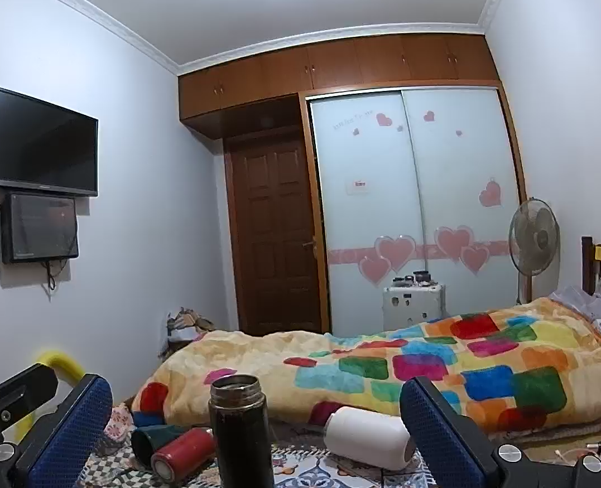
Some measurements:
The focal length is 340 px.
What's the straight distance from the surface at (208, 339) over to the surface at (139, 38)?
Roughly 7.2 feet
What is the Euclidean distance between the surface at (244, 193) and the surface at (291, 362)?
Roughly 8.1 feet
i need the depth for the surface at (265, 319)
Roughly 10.4 feet
